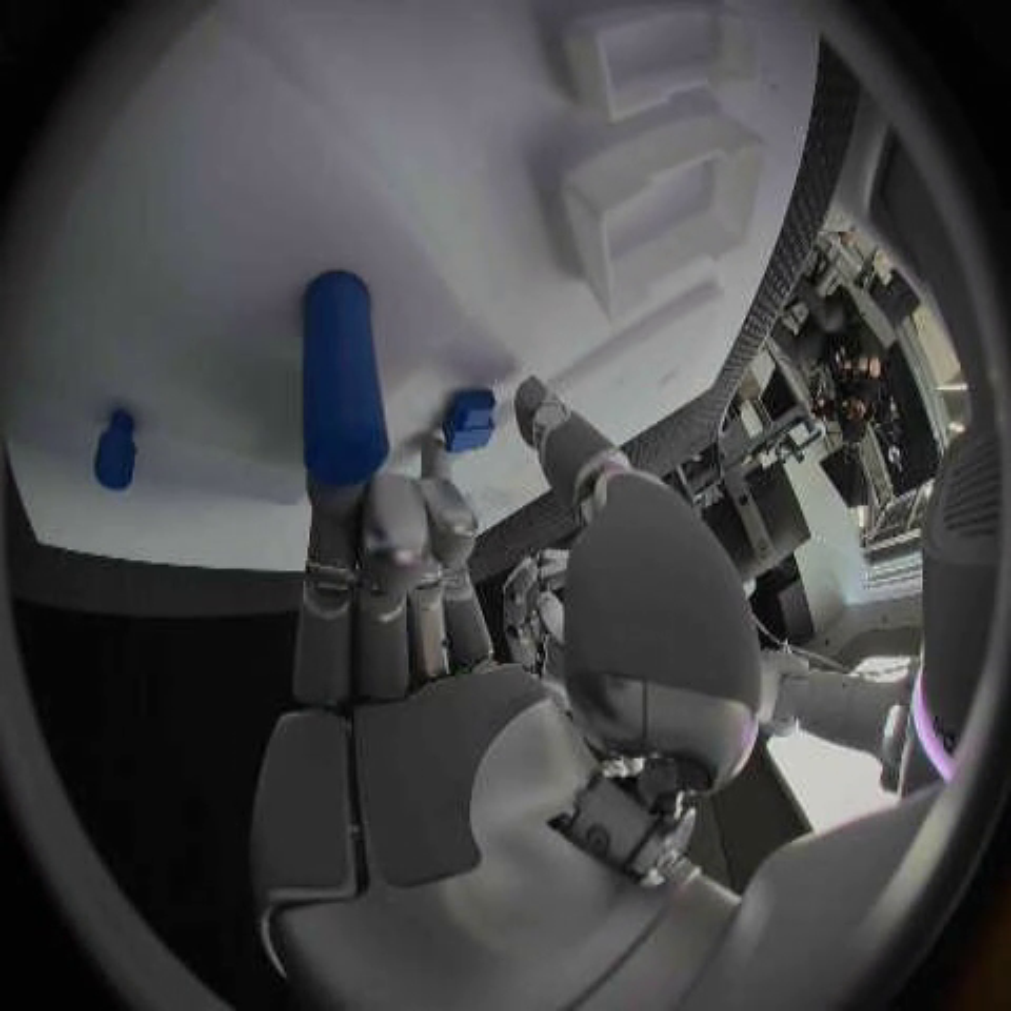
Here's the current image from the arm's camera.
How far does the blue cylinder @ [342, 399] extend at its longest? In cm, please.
3.9 centimetres.
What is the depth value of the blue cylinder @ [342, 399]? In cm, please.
4.2 centimetres.
